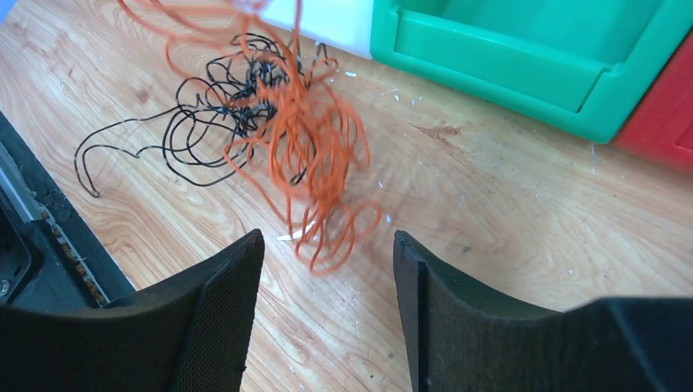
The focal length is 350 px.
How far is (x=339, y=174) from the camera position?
0.681 ft

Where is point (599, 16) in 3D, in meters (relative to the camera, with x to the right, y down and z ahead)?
(0.131, -0.091, 0.178)

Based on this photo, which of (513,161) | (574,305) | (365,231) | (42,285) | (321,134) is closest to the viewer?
(574,305)

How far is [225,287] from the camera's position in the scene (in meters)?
0.098

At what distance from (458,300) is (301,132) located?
0.169 m

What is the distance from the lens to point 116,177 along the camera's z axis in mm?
295

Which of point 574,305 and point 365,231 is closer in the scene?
point 574,305

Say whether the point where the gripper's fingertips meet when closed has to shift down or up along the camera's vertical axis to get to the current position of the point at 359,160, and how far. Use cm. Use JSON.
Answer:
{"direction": "up", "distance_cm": 4.0}

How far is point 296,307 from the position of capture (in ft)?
0.667

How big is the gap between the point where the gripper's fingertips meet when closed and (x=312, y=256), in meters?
0.062

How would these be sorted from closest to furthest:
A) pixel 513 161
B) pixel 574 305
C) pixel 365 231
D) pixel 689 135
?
pixel 689 135, pixel 574 305, pixel 513 161, pixel 365 231

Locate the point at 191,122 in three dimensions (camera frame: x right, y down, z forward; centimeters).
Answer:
(-12.0, -5.7, 27.7)

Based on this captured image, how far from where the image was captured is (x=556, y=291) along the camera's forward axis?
158 millimetres

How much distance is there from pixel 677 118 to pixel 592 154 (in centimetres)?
4.5

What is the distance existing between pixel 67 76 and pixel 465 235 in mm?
426

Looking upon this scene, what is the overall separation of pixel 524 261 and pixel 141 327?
161 millimetres

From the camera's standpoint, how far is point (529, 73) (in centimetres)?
14.7

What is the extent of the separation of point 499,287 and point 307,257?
0.105 meters

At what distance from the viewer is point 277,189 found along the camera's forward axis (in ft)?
0.752

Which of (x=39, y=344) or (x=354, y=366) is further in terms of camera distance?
(x=354, y=366)

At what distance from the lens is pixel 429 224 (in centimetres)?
18.7

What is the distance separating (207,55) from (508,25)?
0.744 ft

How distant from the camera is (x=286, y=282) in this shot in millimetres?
210

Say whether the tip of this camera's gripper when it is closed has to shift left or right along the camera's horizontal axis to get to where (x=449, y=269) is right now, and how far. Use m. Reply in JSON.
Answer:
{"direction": "right", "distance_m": 0.036}

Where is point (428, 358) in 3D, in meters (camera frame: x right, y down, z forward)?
(0.021, 0.041, 0.088)

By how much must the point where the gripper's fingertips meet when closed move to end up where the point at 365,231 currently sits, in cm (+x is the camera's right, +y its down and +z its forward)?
(1.9, 0.2, 5.0)

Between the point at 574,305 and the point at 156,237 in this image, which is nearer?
the point at 574,305
